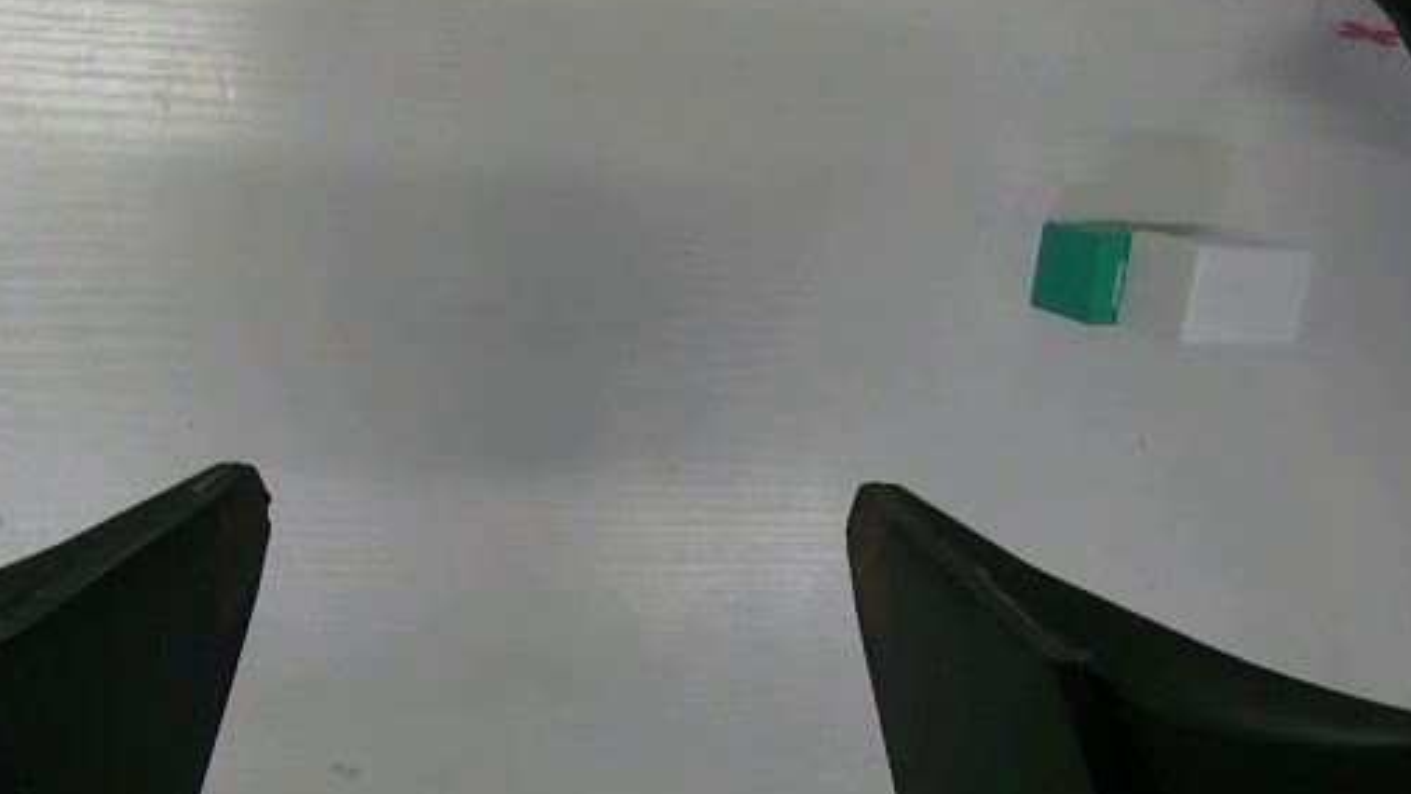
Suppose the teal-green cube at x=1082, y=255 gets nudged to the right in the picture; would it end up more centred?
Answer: No
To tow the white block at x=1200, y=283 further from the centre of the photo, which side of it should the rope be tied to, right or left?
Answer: Right
